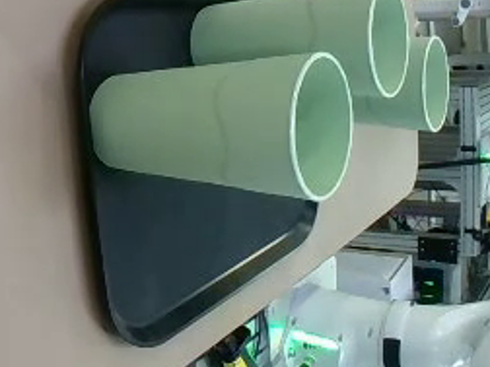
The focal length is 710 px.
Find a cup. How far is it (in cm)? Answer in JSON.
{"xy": [360, 24], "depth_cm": 47.0}
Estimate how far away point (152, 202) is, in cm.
52.3
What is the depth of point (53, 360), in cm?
44.1
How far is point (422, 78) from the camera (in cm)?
58.4
